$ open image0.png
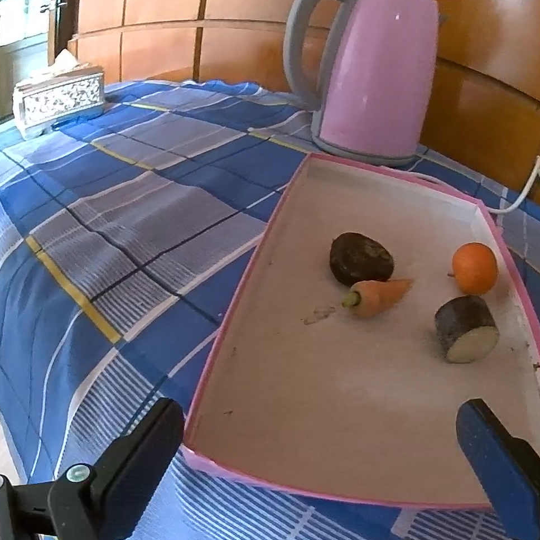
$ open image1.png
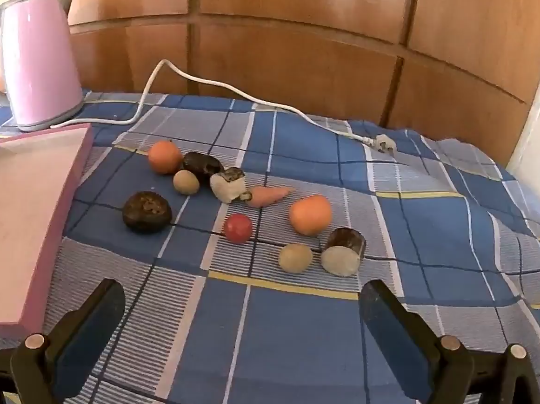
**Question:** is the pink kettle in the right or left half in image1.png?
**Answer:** Left

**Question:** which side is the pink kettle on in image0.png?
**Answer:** Right

